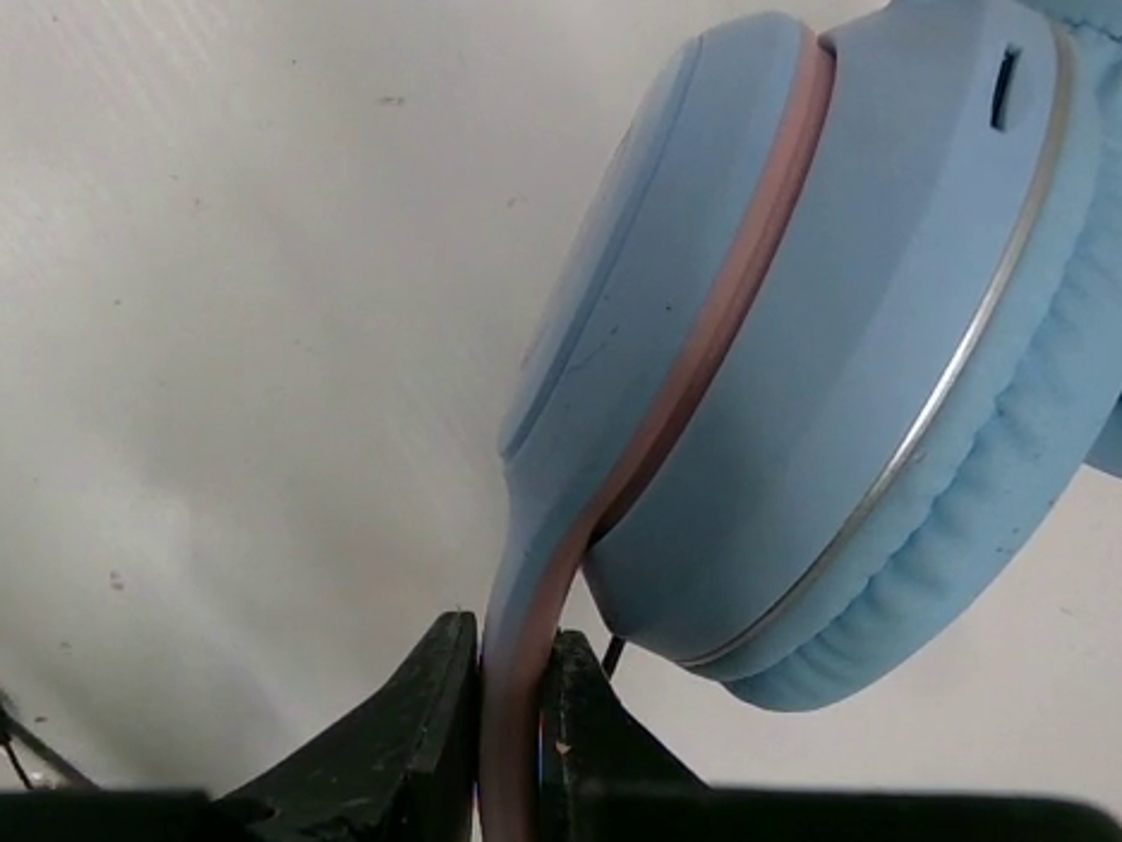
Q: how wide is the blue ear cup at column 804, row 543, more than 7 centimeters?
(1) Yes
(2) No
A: 2
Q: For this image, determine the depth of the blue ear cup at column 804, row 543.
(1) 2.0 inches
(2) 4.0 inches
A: 2
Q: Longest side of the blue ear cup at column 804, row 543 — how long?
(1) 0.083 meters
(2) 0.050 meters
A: 1
